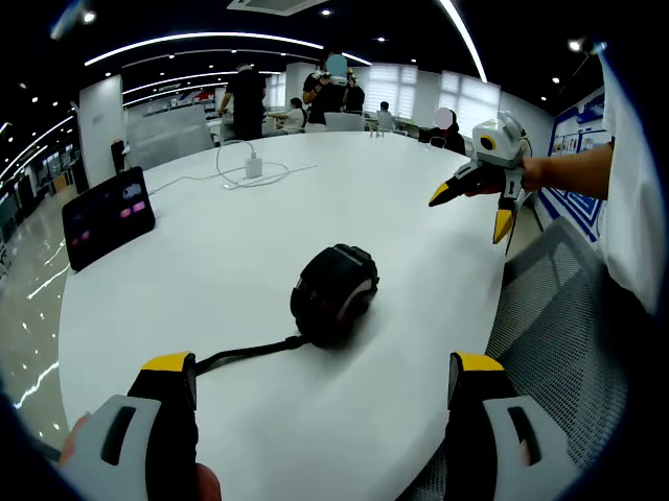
depth from camera for the point at [240, 269]
I need it in inches. Approximately 11.1 inches
depth from camera for the point at [214, 270]
I need it in inches. Approximately 10.8 inches
depth from camera for the point at [366, 234]
I need it in inches. Approximately 14.5 inches
depth from camera for the point at [373, 94]
I need it in inches. Approximately 187.7 inches
depth from camera for the point at [286, 363]
I need it in inches. Approximately 7.4 inches
depth from camera for the point at [255, 329]
I need it in inches. Approximately 8.4 inches
Say how far the point at [373, 94] is from the point at [255, 329]. I need it in inches. Approximately 254.4 inches
the depth at the point at [172, 275]? I need it in inches. Approximately 10.2 inches
